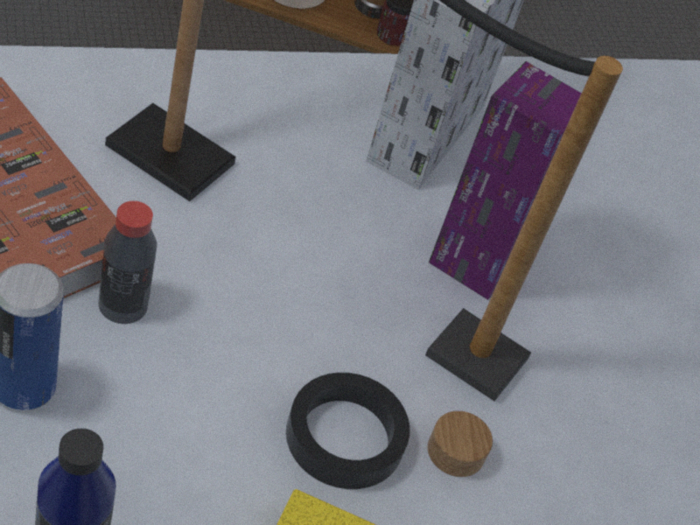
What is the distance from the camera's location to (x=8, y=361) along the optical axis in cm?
109.2

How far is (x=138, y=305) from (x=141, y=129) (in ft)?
0.755

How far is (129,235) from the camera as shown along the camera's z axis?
1.146 m

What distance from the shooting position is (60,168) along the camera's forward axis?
128.4 cm

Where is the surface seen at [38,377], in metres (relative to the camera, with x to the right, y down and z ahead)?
(-0.251, 0.093, 1.110)

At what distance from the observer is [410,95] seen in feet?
4.386

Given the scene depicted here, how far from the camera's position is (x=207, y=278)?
127.7cm

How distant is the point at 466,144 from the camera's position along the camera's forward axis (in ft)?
4.823

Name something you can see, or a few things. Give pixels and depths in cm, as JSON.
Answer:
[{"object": "bottle", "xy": [76, 483], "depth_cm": 94.7}, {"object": "cylinder", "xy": [459, 444], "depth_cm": 118.0}]

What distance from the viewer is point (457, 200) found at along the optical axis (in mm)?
1276

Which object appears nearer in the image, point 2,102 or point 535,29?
point 2,102

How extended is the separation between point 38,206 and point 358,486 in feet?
1.262

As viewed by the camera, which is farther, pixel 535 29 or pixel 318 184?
pixel 535 29

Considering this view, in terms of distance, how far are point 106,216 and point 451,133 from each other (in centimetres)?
37.2

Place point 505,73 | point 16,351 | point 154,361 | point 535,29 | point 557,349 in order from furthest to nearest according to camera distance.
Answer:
point 535,29 > point 505,73 > point 557,349 > point 154,361 > point 16,351

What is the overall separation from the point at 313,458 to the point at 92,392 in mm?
197

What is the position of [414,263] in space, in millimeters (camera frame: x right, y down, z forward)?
(62, 1, 1342)

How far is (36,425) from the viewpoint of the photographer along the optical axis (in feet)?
3.731
